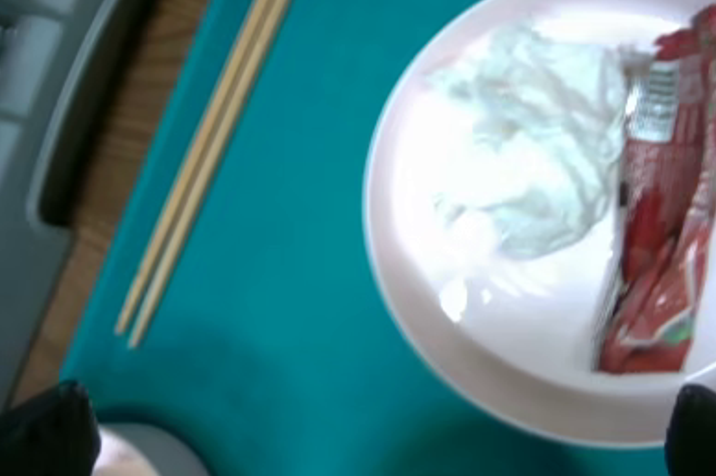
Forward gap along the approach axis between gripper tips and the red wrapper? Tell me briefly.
About 13.6 cm, forward only.
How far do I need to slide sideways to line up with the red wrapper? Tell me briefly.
About 10.8 cm right.
